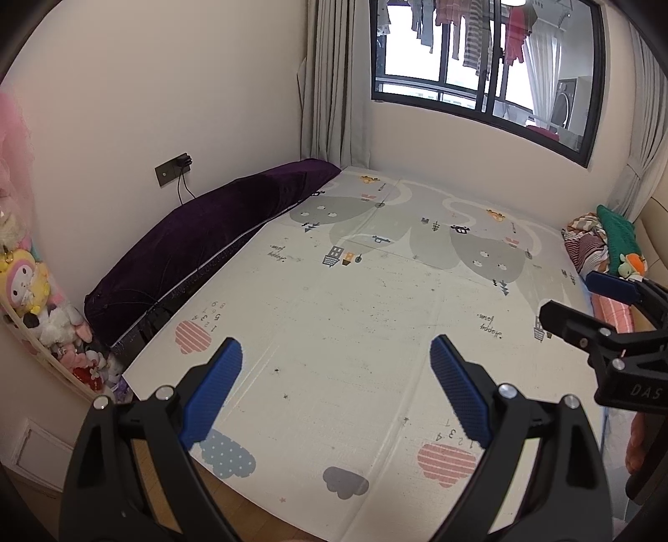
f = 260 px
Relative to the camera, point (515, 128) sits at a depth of 110 cm.
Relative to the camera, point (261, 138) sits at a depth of 128 cm.
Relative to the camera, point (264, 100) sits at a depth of 117 cm.
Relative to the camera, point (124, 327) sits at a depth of 62 cm.
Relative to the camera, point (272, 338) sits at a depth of 71 cm.
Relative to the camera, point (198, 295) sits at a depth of 82 cm.
